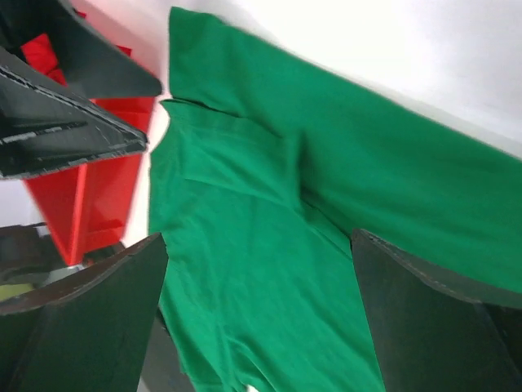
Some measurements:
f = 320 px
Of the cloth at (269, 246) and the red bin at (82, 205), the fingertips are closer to the cloth.
